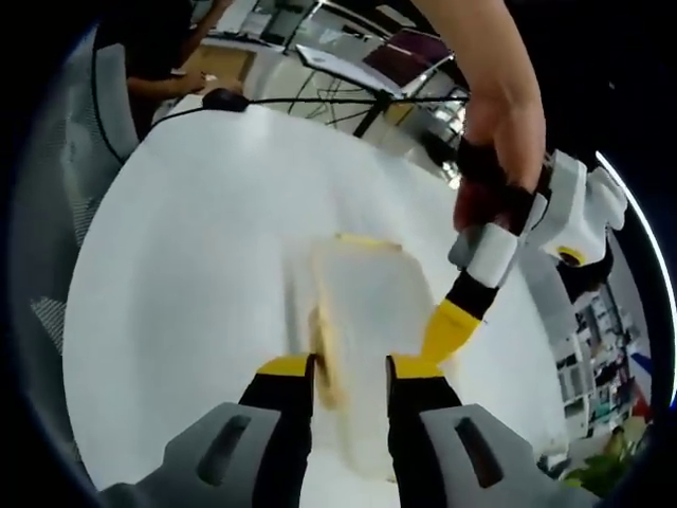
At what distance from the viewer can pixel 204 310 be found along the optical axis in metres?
0.149

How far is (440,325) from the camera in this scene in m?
0.121

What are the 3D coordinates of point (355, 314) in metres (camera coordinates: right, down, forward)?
(0.008, 0.058, 0.224)

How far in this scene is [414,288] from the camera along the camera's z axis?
0.295 meters

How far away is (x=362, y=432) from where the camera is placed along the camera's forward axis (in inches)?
6.04

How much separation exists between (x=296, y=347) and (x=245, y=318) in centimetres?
4.9

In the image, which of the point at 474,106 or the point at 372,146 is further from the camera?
the point at 372,146

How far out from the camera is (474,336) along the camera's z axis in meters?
0.311

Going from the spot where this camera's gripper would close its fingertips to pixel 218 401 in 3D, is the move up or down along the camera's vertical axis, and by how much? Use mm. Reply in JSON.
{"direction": "down", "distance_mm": 48}

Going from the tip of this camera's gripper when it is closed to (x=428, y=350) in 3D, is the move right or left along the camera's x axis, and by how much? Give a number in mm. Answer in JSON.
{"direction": "right", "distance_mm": 39}

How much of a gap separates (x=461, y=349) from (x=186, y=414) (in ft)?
1.096

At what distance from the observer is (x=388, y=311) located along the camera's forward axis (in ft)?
0.814

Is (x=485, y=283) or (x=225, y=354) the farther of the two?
(x=225, y=354)

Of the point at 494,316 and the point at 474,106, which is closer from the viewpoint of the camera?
the point at 474,106

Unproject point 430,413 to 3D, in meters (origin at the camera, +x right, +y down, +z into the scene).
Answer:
(0.026, 0.050, 0.056)

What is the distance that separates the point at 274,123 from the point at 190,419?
46.2 centimetres

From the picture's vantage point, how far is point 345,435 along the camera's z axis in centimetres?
14.6

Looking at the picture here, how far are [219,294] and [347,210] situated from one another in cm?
21.0

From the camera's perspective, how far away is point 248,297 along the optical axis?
0.578 ft

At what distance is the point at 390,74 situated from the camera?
0.464m

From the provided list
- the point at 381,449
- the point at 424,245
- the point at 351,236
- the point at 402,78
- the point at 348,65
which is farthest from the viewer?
the point at 348,65

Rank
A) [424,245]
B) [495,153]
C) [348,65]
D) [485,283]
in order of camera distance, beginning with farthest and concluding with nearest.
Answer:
[348,65], [424,245], [495,153], [485,283]

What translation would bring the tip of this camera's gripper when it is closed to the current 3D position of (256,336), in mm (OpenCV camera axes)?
(-85, 8, 34)

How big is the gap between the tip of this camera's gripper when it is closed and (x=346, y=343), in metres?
0.078

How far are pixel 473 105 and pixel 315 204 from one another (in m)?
0.220

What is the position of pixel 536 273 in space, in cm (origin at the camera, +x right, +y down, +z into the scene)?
(82.1, 6.9, 71.8)

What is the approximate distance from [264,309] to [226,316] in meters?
0.034
